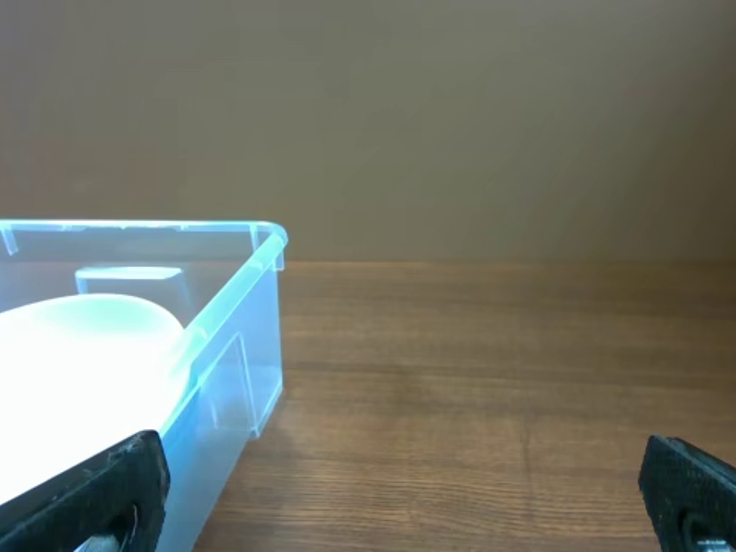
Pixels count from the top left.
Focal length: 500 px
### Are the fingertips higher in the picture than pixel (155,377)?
no

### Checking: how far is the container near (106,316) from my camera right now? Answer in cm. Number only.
35.2

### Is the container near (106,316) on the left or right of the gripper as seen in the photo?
left

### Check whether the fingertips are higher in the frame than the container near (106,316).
no

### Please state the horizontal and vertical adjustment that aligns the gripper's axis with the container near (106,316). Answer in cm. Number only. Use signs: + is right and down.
[-22.3, 10.3]

